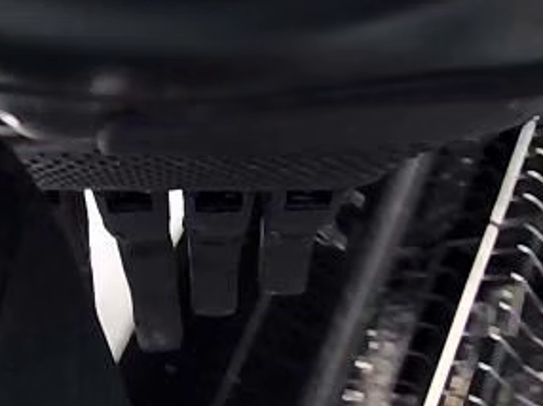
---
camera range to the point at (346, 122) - 6.8 centimetres
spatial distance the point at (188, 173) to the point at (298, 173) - 1.8 centimetres
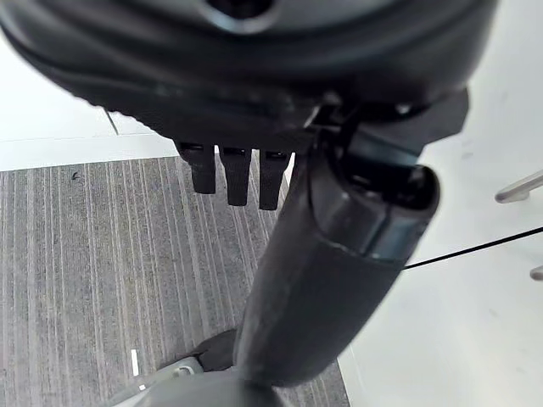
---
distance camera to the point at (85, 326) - 52.4 centimetres
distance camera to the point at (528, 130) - 18.2 centimetres
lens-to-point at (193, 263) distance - 60.5 centimetres
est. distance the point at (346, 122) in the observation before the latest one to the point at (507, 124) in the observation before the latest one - 2.0 centimetres
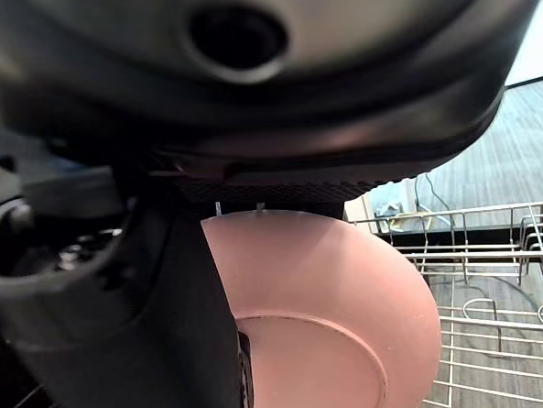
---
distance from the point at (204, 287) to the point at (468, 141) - 7.6 centimetres
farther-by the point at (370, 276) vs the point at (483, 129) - 5.6 centimetres
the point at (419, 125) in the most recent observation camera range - 6.2 centimetres
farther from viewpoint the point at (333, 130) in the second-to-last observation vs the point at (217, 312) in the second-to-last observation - the point at (217, 312) in the second-to-last observation
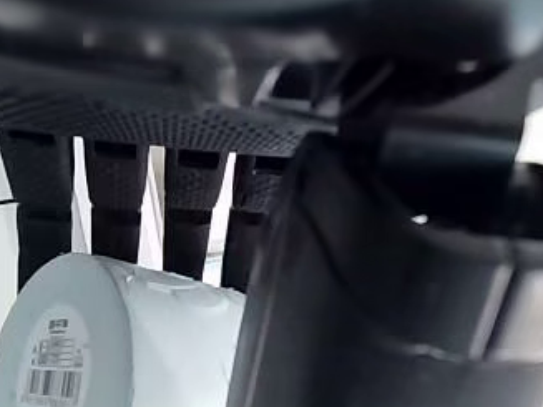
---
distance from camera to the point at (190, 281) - 10.0 centimetres
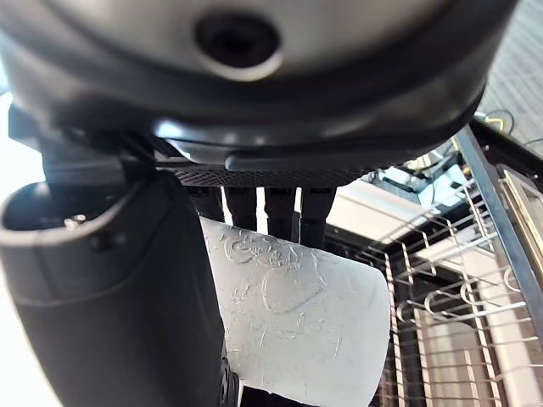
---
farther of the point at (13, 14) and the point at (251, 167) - the point at (251, 167)
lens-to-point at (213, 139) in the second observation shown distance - 7.2 centimetres
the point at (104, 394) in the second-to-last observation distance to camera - 7.8 centimetres
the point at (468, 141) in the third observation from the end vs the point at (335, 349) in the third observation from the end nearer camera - the point at (468, 141) in the third observation from the end
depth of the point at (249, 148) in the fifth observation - 6.1 centimetres
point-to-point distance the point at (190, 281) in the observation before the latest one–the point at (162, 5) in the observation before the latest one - 6.2 centimetres
